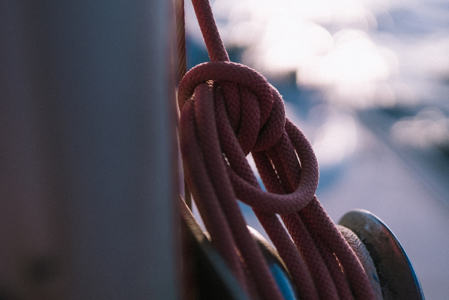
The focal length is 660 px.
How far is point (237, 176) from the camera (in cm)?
36.9
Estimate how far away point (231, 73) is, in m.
0.372
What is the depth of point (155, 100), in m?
0.302
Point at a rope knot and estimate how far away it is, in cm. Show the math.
Pixel: (241, 102)
Endpoints: (195, 66), (281, 134)
Size in pixels = √((281 - 195)² + (134 - 66)²) = 110 px
True size ≈ 6.3 cm
Distance from the camera = focal length · true size / size in pixels = 660 · 6.3 / 110 = 37.8 cm
